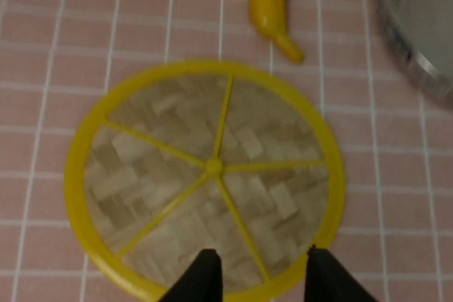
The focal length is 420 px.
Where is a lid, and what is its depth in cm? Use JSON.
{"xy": [164, 187], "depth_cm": 30.6}
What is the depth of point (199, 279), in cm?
9.5
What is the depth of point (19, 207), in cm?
30.8
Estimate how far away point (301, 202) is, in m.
0.32
